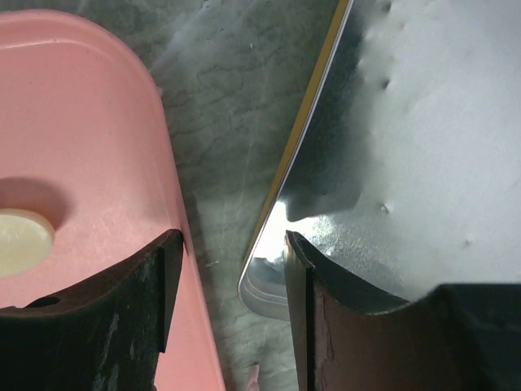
**Question:** How far off are the gripper fingertips from the pink tray seen at (31, 124), in millimeters? Answer in JSON.
**Answer:** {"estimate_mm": 89}

**Question:** I need the approach-axis distance from the fingertips to the silver tray seen at (429, 187). Use millimeters. Answer in JSON.
**Answer:** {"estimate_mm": 26}

**Question:** Is the silver tray seen at (429, 187) positioned to the left or right of the gripper in this frame? Answer in JSON.
**Answer:** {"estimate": "right"}

